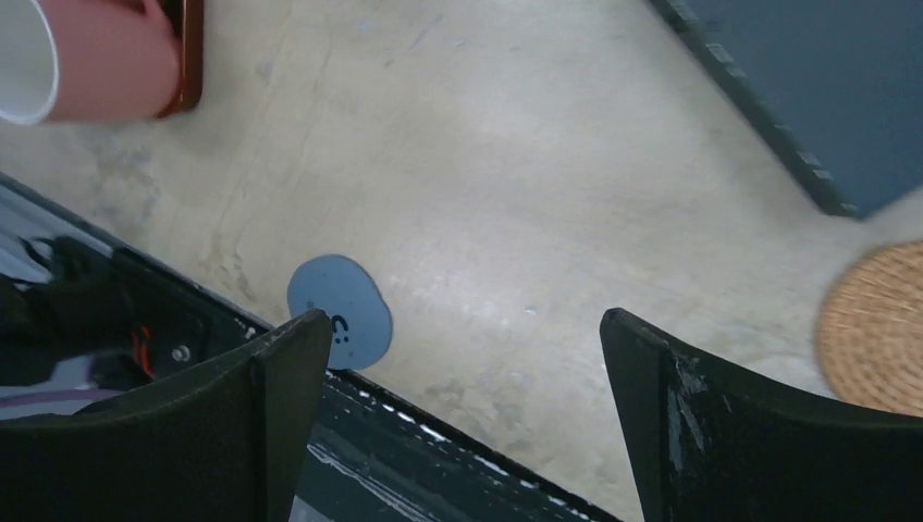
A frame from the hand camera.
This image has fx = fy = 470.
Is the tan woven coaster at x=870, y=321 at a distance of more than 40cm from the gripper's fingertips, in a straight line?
no
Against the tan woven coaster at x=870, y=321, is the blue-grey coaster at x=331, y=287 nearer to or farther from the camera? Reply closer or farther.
farther
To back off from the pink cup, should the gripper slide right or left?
right
